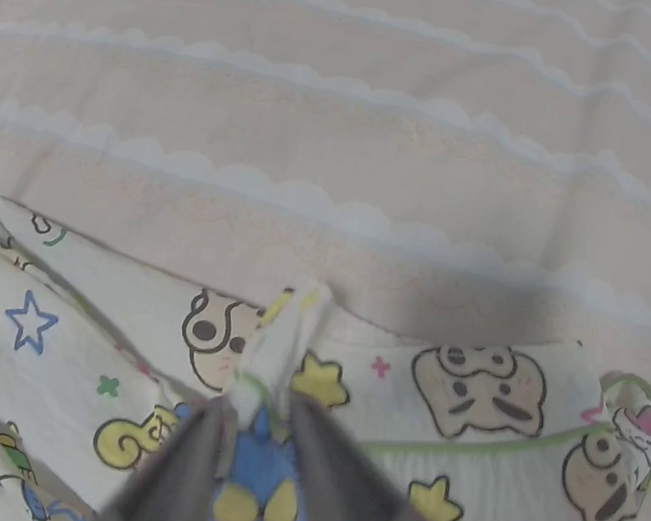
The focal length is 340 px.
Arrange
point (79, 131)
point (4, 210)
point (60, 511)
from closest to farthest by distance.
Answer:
point (60, 511)
point (4, 210)
point (79, 131)

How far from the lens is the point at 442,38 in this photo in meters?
0.201

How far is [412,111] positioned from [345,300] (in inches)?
4.27

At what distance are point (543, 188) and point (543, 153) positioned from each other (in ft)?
0.077

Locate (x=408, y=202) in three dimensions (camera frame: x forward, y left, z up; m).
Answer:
(0.162, -0.040, 0.027)

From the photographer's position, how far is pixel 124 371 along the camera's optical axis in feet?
0.312

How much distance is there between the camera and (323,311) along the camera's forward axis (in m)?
0.116

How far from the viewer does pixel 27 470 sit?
3.75 inches

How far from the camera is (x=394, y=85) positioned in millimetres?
182

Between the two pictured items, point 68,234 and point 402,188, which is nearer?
point 68,234

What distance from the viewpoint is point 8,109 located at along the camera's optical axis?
14.6 centimetres

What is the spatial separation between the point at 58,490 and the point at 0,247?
10.5 centimetres

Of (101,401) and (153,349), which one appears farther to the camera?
(153,349)

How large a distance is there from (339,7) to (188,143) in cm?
14.6

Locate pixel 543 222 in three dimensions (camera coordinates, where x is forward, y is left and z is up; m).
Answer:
(0.169, -0.114, 0.017)

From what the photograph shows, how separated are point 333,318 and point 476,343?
72 millimetres

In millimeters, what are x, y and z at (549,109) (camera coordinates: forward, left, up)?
(192, -146, 89)

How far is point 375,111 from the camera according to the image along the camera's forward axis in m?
0.175

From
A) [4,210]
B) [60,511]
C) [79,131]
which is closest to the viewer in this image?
[60,511]

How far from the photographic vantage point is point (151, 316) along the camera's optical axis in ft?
0.398

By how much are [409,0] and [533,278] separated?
0.665 ft

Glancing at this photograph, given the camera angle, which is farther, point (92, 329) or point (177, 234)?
point (177, 234)

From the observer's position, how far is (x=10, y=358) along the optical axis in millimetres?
94
